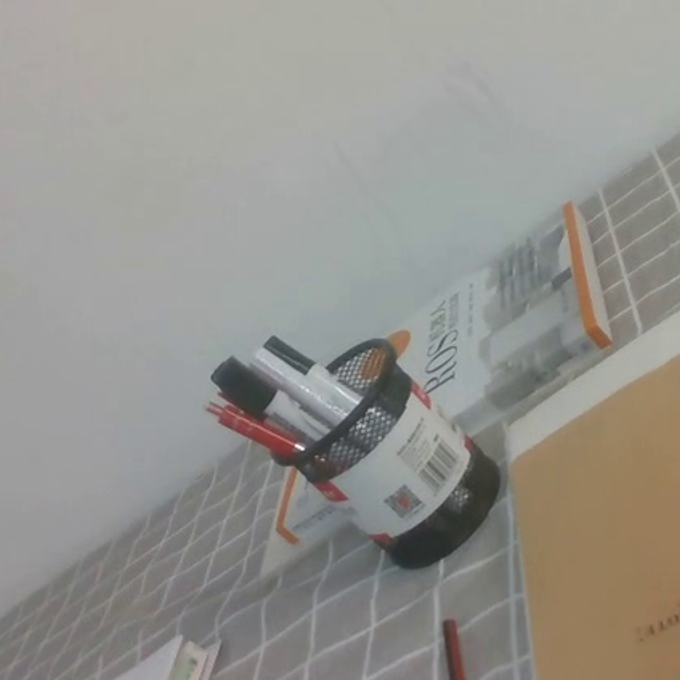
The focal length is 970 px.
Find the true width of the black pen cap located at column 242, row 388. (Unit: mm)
21 millimeters

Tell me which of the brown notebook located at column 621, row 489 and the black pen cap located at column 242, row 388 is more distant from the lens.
Farther: the black pen cap

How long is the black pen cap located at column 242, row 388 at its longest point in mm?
I make the black pen cap located at column 242, row 388 about 33 millimeters.

